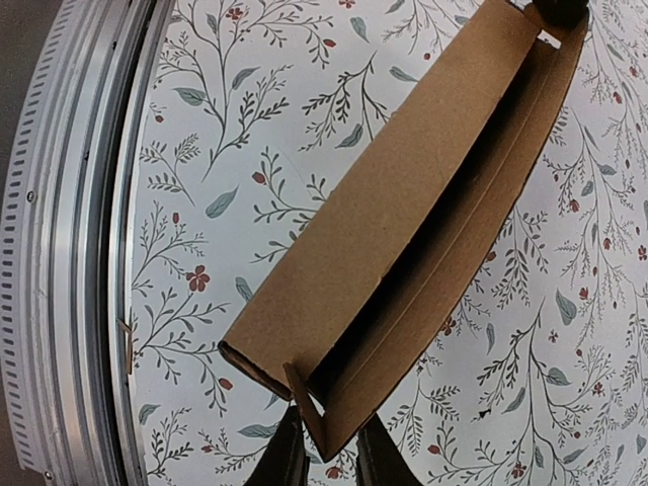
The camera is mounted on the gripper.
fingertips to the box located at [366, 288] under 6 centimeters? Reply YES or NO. YES
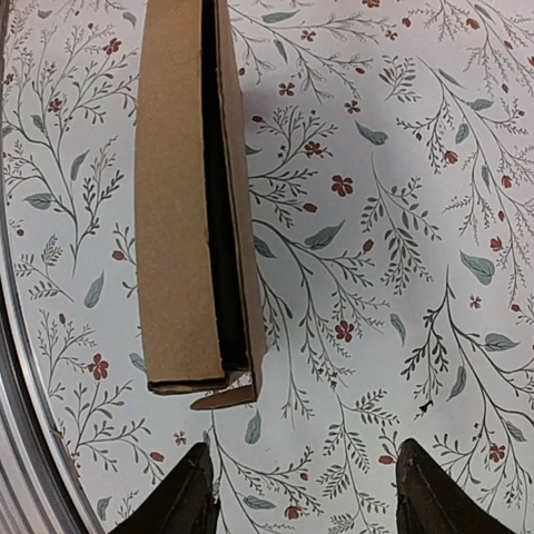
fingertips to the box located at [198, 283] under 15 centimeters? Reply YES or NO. YES
